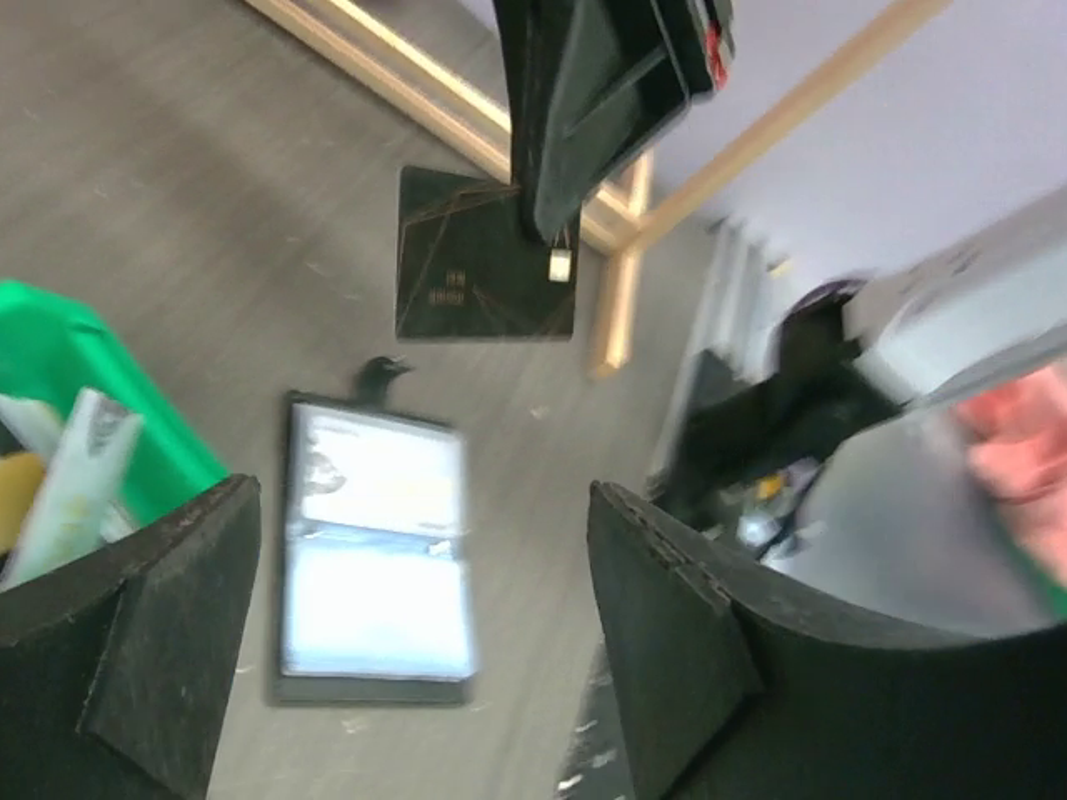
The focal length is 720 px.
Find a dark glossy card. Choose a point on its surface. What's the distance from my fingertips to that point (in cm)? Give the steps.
Where the fingertips would meet: pixel (421, 491), depth: about 14.9 cm
Dark glossy card: pixel (484, 279), depth: about 23.6 cm
Forward = object depth - fingertip depth = 23.6 - 14.9 = 8.7 cm
Right of the fingertips: about 1.9 cm
Down from the fingertips: about -5.9 cm
Distance = sqrt(forward^2 + right^2 + down^2) = sqrt(8.7^2 + 1.9^2 + (-5.9)^2) = 10.7 cm
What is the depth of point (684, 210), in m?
0.541
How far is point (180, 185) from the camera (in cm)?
41.0
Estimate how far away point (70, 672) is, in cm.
7.2
